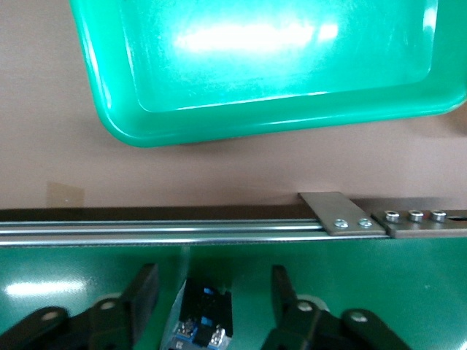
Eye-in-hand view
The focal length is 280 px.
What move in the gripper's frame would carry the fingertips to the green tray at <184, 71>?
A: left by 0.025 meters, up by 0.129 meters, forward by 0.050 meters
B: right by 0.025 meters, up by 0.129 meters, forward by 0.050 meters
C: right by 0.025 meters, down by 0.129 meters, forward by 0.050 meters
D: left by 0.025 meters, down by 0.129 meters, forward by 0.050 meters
A
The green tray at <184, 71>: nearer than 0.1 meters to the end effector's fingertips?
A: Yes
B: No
B
